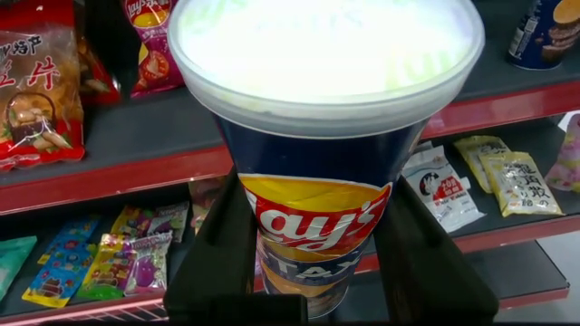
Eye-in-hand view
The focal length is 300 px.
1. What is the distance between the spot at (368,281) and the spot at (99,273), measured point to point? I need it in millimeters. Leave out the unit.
819
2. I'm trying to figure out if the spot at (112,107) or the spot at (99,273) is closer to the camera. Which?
spot at (112,107)
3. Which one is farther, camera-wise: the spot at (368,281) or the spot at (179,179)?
spot at (368,281)
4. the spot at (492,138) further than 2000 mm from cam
No
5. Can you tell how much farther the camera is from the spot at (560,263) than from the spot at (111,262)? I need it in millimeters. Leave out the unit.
362
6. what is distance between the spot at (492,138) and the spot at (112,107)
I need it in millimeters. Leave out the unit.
961
